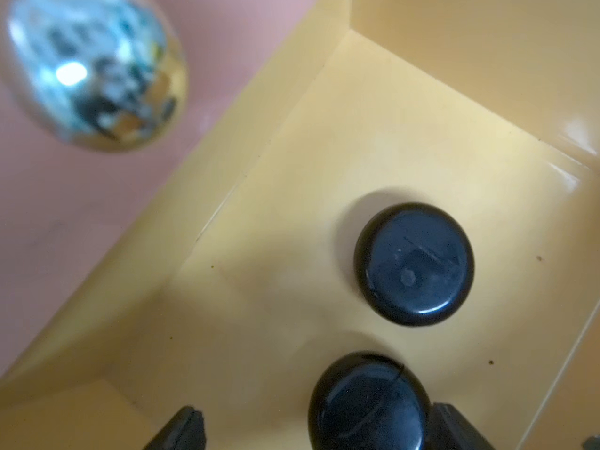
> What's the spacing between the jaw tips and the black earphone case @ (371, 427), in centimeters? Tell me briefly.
About 3.5 cm straight-line.
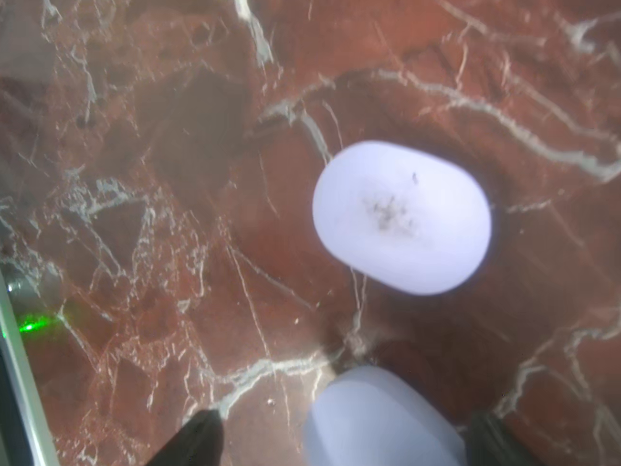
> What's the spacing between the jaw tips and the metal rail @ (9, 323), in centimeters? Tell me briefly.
About 26.1 cm straight-line.
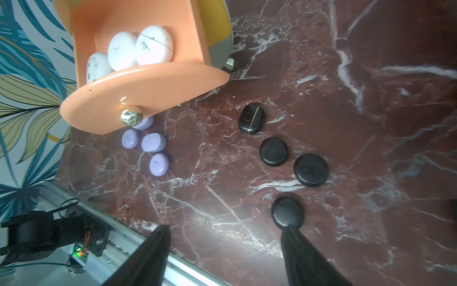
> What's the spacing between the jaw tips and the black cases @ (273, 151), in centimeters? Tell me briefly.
About 20.0 cm straight-line.
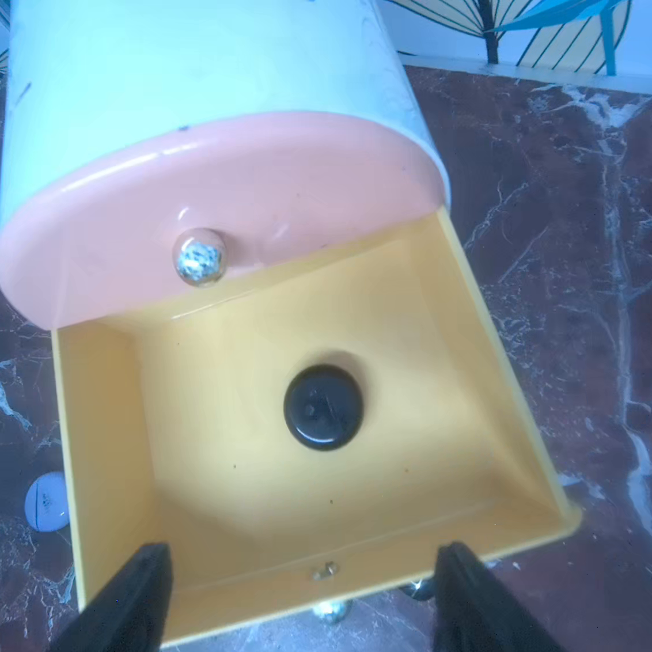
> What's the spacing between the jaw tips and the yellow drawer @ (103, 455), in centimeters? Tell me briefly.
About 16.6 cm straight-line.
